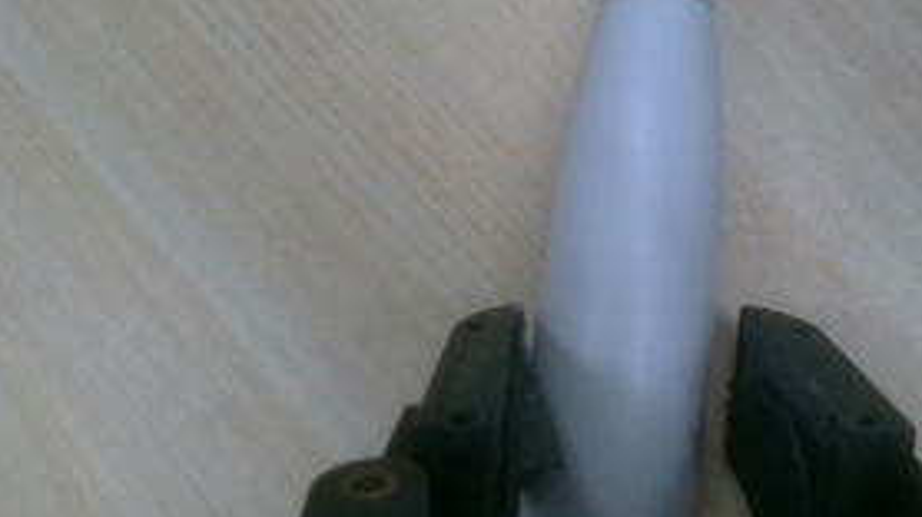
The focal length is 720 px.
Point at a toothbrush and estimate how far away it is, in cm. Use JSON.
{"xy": [635, 227], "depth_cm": 8.5}
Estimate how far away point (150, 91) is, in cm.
12.0
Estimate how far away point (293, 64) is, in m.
0.118
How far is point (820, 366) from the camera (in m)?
0.080
